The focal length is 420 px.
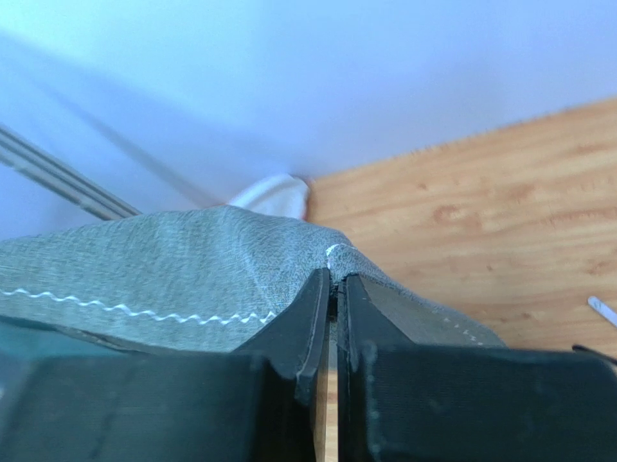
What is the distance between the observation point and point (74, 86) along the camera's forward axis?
734 mm

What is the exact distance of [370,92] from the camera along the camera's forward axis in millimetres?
664

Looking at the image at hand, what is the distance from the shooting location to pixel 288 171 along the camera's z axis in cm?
86.6

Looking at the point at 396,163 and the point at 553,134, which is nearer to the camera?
the point at 553,134

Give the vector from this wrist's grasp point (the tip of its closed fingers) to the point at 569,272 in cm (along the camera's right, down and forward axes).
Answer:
(33.1, 3.7, 36.8)

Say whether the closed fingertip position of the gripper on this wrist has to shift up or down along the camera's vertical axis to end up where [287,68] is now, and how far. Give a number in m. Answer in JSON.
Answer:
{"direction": "up", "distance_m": 0.270}

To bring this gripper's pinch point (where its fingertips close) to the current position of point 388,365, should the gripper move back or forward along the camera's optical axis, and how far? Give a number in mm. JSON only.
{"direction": "back", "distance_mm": 116}

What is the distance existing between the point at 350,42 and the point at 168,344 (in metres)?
0.526

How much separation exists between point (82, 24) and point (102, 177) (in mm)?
407

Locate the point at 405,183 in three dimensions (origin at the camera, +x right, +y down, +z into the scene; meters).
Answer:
(0.175, -0.086, 0.739)

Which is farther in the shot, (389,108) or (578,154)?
(389,108)

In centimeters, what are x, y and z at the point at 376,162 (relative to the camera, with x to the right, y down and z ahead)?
(13.5, -13.4, 80.3)

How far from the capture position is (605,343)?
0.458 metres

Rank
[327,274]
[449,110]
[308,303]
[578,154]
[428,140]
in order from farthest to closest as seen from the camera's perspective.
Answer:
[428,140], [449,110], [578,154], [327,274], [308,303]

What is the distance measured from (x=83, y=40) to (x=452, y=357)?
773mm

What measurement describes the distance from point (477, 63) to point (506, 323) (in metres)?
0.374

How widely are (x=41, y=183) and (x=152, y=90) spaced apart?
0.374 metres

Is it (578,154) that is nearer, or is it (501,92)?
(578,154)

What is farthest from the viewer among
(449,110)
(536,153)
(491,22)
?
(449,110)

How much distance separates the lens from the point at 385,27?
0.564 metres

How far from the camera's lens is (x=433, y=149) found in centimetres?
74.3

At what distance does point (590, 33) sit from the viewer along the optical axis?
0.529m

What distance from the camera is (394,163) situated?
778 millimetres

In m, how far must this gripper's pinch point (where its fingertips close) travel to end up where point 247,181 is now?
0.784

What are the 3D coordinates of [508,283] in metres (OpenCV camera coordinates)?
(0.275, 0.073, 0.553)

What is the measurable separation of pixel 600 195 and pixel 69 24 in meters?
0.803

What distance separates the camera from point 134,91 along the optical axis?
0.728 meters
